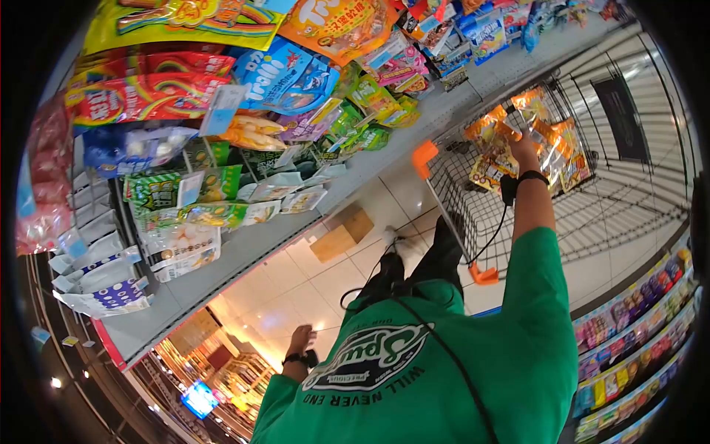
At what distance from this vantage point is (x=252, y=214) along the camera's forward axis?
95.4cm

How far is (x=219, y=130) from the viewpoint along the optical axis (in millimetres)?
228

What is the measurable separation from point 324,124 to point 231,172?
353 mm

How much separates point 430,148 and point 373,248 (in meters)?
1.109

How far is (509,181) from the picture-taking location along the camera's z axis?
0.415 m

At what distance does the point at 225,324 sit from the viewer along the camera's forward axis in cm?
410.2

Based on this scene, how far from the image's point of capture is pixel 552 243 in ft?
0.839

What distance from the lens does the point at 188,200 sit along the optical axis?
315mm

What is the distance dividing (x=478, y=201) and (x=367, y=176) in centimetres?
70.0

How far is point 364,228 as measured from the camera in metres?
1.420

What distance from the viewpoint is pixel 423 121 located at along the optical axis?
979mm

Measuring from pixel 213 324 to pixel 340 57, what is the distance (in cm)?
561.3

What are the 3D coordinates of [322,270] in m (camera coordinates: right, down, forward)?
(-0.333, 0.332, 1.827)

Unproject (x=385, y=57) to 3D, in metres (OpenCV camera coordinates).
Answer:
(0.043, -0.320, 0.332)

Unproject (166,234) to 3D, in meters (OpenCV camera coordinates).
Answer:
(-0.545, 0.013, 0.454)

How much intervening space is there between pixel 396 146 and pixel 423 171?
28.42 inches

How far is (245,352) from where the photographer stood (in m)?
4.266

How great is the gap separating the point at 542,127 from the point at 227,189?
932mm
